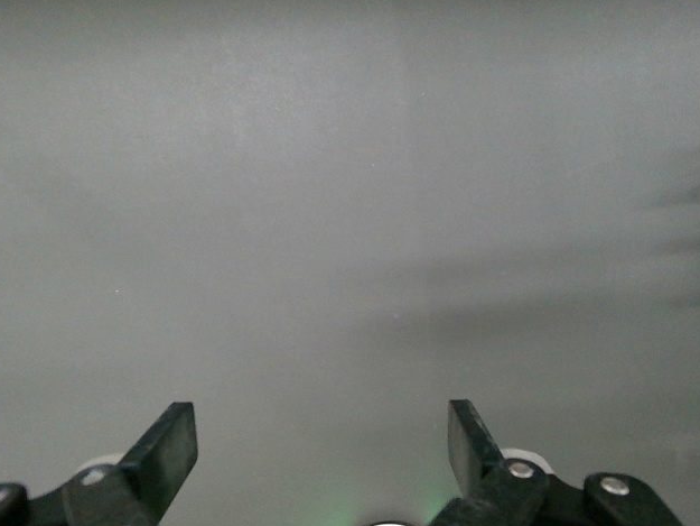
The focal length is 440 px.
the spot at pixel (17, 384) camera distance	63.8 centimetres.
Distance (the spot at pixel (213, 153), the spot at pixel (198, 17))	16.1 centimetres.
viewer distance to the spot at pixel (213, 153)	56.1 centimetres.
